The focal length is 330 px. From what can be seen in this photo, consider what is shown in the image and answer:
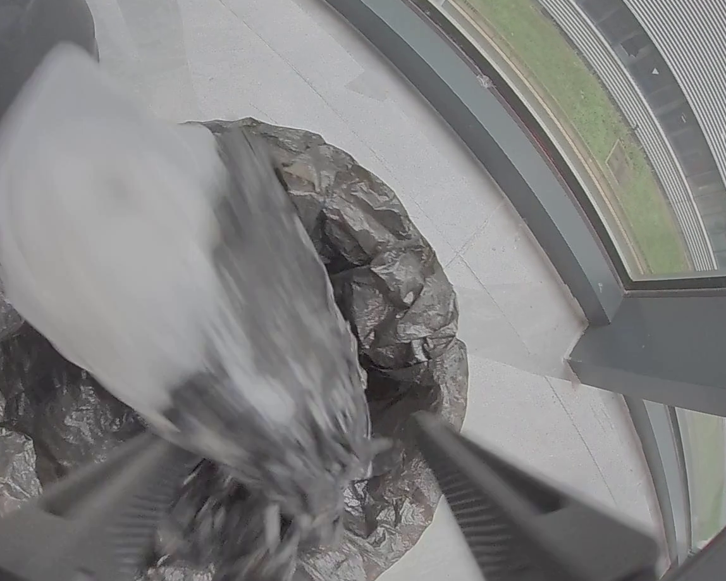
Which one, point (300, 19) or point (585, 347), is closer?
point (300, 19)

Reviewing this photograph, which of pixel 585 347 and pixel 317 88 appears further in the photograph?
pixel 585 347

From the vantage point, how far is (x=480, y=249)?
0.446 meters

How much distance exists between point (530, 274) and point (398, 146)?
26.9cm

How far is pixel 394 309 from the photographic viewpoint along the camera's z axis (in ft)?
0.467

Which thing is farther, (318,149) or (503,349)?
(503,349)

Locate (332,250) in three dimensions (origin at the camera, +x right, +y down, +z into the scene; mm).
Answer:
(-13, -17, 143)

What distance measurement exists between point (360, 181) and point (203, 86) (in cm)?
33.4

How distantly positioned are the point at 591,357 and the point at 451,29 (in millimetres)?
517

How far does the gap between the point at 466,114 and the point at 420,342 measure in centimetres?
37.5

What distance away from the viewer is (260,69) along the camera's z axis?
13.59 inches

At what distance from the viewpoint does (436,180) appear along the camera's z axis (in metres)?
0.423

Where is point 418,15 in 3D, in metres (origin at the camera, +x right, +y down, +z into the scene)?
(0.094, -0.372, 0.366)

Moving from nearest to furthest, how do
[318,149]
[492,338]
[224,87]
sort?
[318,149] < [224,87] < [492,338]

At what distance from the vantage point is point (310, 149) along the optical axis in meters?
0.132

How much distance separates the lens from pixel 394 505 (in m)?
0.144

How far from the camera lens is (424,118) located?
16.46 inches

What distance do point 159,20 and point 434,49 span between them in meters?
0.380

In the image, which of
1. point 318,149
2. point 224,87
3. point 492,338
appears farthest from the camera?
point 492,338

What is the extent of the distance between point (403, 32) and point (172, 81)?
309 millimetres

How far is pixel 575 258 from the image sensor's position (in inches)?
17.75

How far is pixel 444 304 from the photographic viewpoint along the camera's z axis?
0.479ft

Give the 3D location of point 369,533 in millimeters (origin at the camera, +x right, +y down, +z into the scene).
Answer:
(7, 116, 142)
